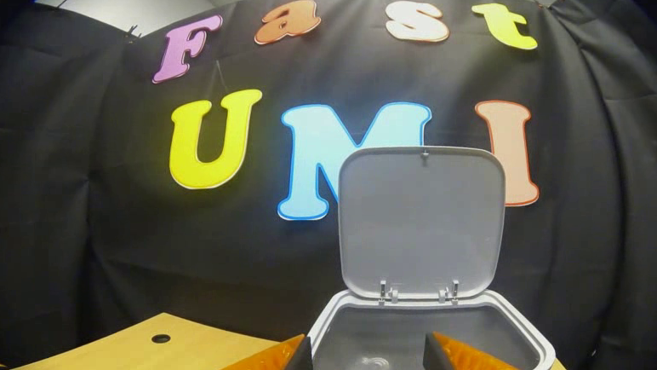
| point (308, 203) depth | 24.2 in |
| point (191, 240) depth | 26.1 in |
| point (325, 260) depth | 23.2 in |
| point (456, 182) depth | 11.0 in |
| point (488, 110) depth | 22.5 in |
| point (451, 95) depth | 23.5 in |
